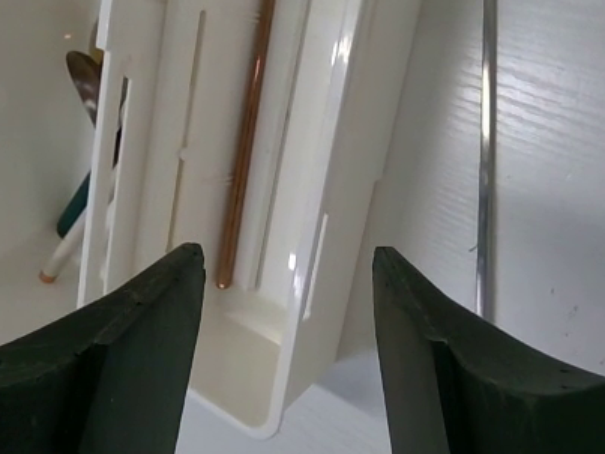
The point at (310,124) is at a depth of 11.4 inches.
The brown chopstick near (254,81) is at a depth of 11.7 inches.
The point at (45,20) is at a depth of 13.7 inches.
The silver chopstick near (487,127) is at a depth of 9.7 inches.
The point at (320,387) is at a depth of 12.6 inches.
